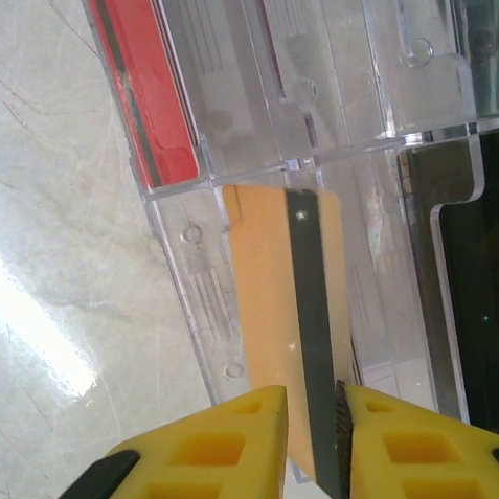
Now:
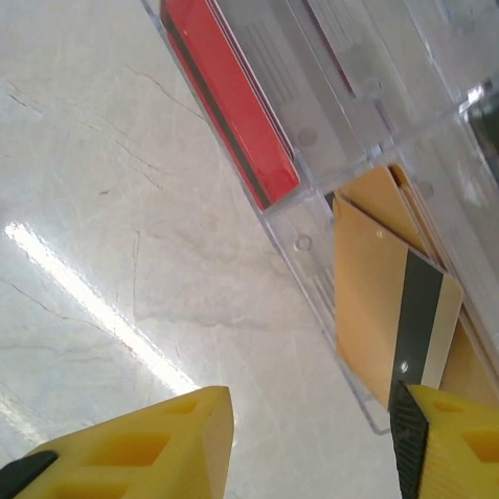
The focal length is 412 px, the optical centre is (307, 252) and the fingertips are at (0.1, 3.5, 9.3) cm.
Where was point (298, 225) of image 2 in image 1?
[190, 213]
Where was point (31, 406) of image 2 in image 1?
out of view
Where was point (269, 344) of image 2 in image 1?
[128, 337]
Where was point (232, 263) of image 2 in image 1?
[102, 238]
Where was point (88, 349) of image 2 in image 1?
out of view
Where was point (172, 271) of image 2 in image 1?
[20, 231]
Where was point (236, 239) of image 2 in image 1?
[113, 211]
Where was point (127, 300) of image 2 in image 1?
out of view
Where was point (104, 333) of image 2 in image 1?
out of view
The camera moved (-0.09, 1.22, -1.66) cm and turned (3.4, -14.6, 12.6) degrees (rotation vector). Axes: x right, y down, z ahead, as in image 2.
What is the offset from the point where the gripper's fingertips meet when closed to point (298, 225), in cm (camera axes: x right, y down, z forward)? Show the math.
In image 1: (190, 213)
Lens distortion: small
Corrected for the turn = (190, 213) rotated by (-3.4, 14.6, -12.6) degrees = (295, 253)
Parallax in y = 253 − 225 = 28 px
Pixels from centre = 253 − 252 = 1 px
Depth = (focal length × move down − pixels from centre × move ahead) / parallax = (412 × 1.22 − 1 × (-1.66)) / 28 = (502.64 − (-1.66)) / 28 = 504.3 / 28 = 18.0 cm
Right of the camera = (x − centre x) × depth / focal length = (298 − 307) × 18.0 / 412 = -0.4 cm
Down from the camera = (y − centre y) × depth / focal length = (225 − 252) × 18.0 / 412 = -1.2 cm
From the fingertips = (right, down, depth) − fingertips = (-0.4, -1.2, 18.0) − (0.1, 3.5, 9.3) = (-0.5, -4.7, 8.7) cm
Between the fingers? no
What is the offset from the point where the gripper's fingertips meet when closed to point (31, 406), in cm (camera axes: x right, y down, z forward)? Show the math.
In image 1: out of view, so can't triangulate
Depth by eye ≈ 20.8 cm
Right of the camera ≈ -14.1 cm
Down from the camera ≈ 7.9 cm
From the fingertips = (right, down, depth) − fingertips = (-14.1, 7.9, 20.8) − (0.1, 3.5, 9.3) = (-14.2, 4.4, 11.5) cm
Between the fingers? no
